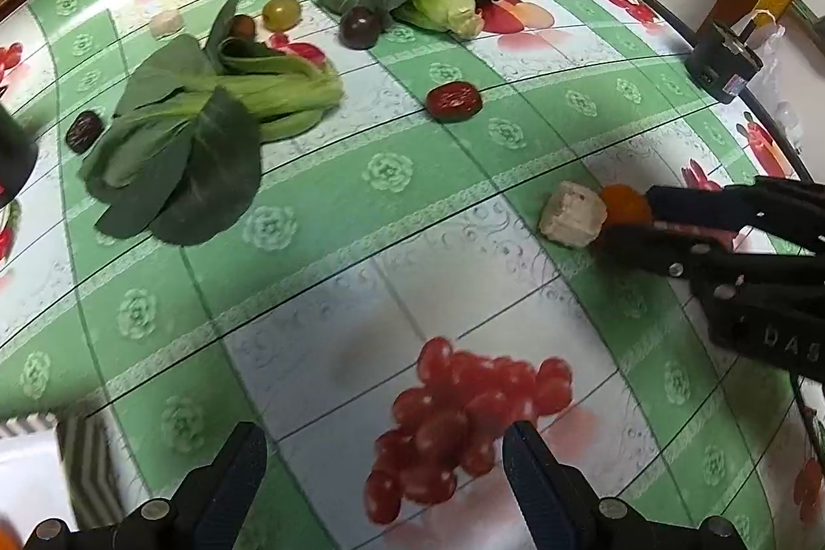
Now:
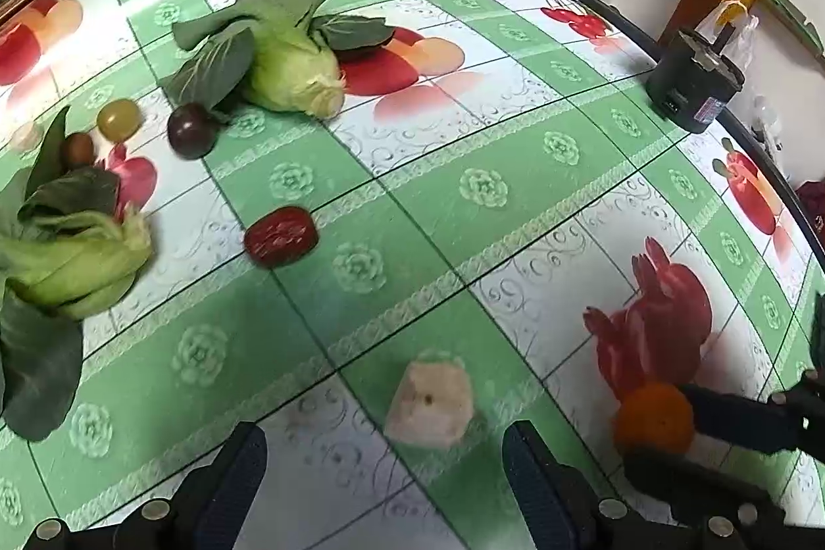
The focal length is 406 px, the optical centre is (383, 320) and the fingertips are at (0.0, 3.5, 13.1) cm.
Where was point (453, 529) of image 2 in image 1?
[590, 318]
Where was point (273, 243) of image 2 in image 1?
[450, 103]
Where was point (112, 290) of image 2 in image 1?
[309, 116]
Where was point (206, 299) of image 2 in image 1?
[390, 136]
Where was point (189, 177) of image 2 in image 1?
[358, 60]
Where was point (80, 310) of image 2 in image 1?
[272, 130]
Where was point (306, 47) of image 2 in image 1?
out of view
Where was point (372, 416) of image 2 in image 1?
[528, 225]
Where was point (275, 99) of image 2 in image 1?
[434, 17]
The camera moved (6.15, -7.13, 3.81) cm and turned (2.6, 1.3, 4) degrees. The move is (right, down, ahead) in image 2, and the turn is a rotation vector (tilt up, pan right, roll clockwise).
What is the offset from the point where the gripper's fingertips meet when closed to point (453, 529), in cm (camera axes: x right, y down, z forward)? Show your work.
In image 1: (590, 318)
Lens distortion: too large to triangulate
Depth ≈ 12.4 cm
Right of the camera ≈ 2.4 cm
Down from the camera ≈ 7.1 cm
Offset = (right, down, depth) - fingertips = (2.4, 7.1, 12.4) - (0.0, 3.5, 13.1) = (2.4, 3.6, -0.7) cm
Between the fingers? no
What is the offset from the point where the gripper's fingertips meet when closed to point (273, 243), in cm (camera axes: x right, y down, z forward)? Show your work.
In image 1: (450, 103)
Lens distortion: too large to triangulate
Depth ≈ 13.8 cm
Right of the camera ≈ -3.9 cm
Down from the camera ≈ -2.7 cm
Offset = (right, down, depth) - fingertips = (-3.9, -2.7, 13.8) - (0.0, 3.5, 13.1) = (-3.9, -6.2, 0.7) cm
Between the fingers? no
